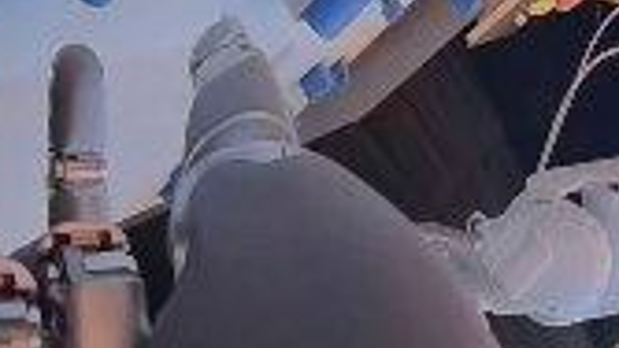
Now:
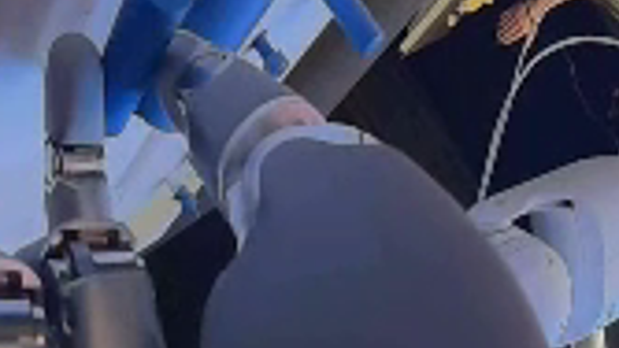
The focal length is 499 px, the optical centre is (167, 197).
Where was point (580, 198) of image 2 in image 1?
out of view
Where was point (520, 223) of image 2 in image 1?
[572, 197]
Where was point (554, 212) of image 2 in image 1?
[602, 193]
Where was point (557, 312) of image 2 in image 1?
[594, 281]
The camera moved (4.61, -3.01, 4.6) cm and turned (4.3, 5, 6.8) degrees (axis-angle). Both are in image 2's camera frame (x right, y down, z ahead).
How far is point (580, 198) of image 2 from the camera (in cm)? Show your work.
Same point in image 1: out of view, so can't triangulate
Estimated depth ≈ 30.7 cm
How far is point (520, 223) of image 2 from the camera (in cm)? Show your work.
Same point in image 1: (572, 197)
Lens distortion: too large to triangulate
Estimated depth ≈ 32.7 cm
